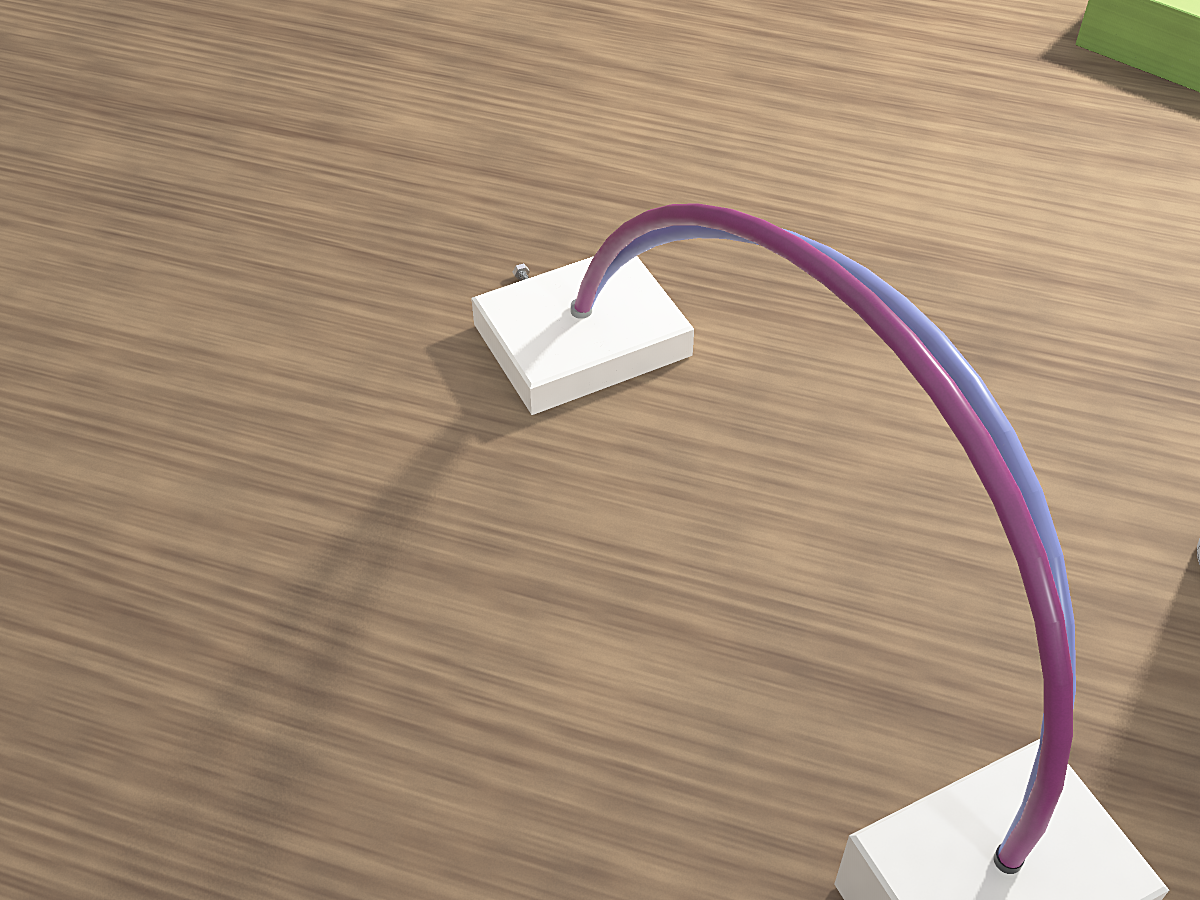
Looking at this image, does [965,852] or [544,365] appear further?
[544,365]

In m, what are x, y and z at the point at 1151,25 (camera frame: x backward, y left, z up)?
(-1.031, -0.416, 0.320)

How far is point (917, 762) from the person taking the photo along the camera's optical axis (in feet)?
2.220

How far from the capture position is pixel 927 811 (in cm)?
60.0

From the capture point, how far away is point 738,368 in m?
0.853

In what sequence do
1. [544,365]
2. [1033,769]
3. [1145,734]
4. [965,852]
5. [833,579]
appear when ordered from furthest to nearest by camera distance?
[544,365] → [833,579] → [1145,734] → [965,852] → [1033,769]

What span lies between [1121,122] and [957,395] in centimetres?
62.1

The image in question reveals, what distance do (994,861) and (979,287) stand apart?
0.432 metres

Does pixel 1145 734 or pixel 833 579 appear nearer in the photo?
pixel 1145 734

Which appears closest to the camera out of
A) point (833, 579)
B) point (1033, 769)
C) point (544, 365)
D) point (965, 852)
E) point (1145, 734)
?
point (1033, 769)

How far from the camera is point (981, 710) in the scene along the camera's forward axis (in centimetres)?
69.5

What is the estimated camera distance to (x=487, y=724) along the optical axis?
2.269 ft

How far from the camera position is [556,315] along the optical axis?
846 millimetres

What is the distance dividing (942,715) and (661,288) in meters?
0.321

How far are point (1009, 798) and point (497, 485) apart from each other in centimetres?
33.4

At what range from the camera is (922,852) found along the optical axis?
58.7 centimetres

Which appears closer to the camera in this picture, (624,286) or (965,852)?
(965,852)

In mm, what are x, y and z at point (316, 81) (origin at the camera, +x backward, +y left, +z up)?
(-1056, 219, 285)

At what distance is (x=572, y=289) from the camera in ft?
2.826

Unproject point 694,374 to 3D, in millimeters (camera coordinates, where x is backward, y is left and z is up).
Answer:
(-850, -59, 47)

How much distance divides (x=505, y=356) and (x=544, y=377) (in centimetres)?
3.6

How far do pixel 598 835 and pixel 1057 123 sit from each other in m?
0.655

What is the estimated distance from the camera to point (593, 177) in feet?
3.205
